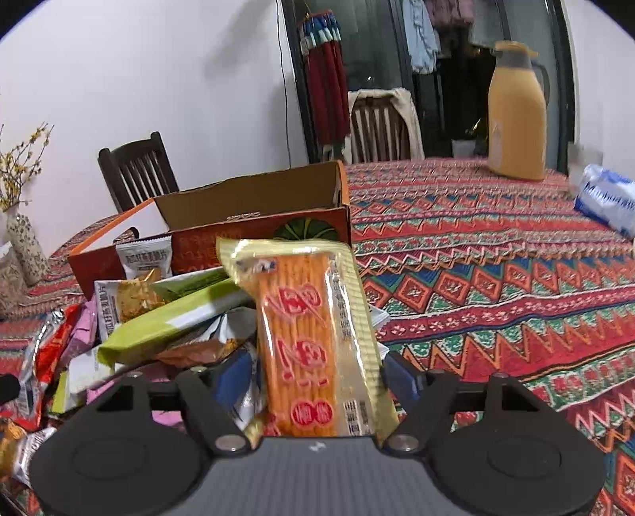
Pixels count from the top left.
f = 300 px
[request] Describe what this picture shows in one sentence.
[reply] A table with a red patterned cloth holds an open cardboard box, a pile of packaged snacks and a yellow jug, with a black gripper in the foreground.
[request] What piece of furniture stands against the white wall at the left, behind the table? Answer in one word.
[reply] Chair
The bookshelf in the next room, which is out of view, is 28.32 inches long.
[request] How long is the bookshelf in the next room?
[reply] The bookshelf is 28.32 inches long.
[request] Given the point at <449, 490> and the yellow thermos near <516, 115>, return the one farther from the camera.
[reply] yellow thermos near <516, 115>
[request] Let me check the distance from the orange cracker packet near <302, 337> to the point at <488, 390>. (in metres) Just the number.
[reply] 0.082
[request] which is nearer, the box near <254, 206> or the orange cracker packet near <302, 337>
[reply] orange cracker packet
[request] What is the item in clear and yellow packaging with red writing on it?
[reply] It is a packet of orange-coloured, ridged snack food.
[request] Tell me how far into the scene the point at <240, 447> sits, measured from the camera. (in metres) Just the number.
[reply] 0.054
